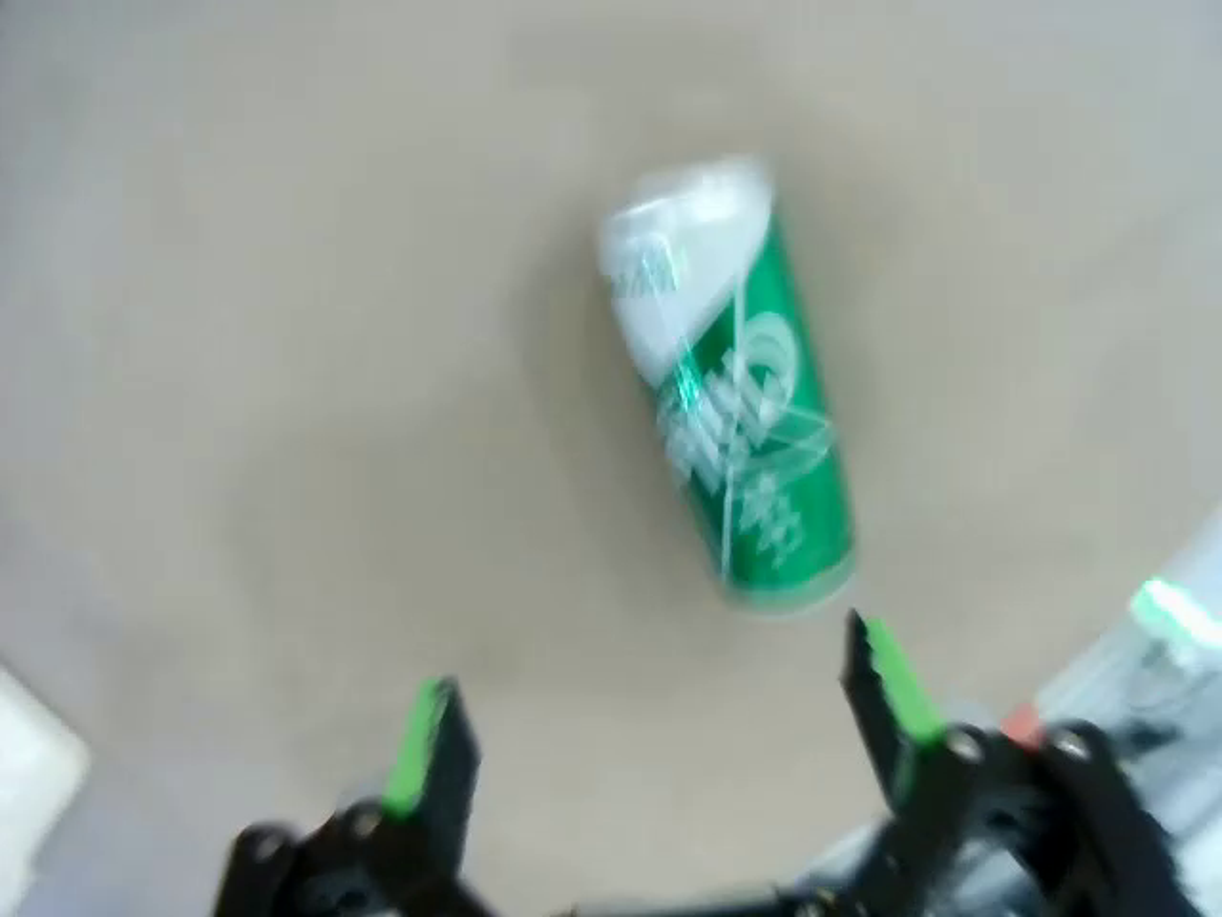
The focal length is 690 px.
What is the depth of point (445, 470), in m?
0.246
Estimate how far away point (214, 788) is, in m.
0.303
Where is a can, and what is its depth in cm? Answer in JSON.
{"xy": [736, 392], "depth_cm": 19.4}
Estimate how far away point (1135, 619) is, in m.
0.469
